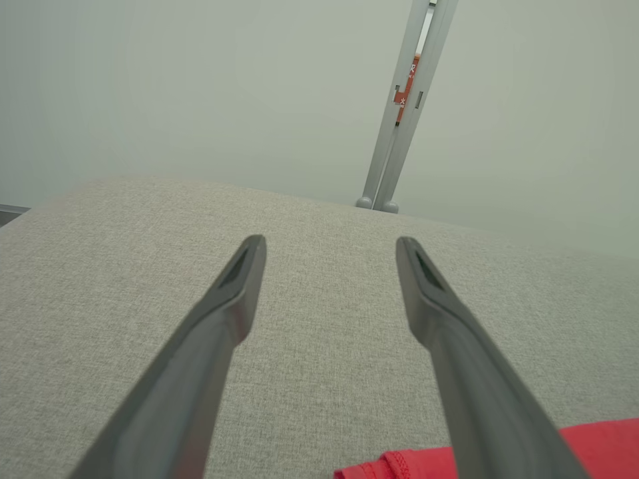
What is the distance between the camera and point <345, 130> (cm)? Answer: 71.6
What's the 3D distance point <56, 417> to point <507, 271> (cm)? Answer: 42.8
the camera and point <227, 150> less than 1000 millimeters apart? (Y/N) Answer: Y
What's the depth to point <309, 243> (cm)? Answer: 35.9
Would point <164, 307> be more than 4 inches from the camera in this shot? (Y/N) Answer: Y
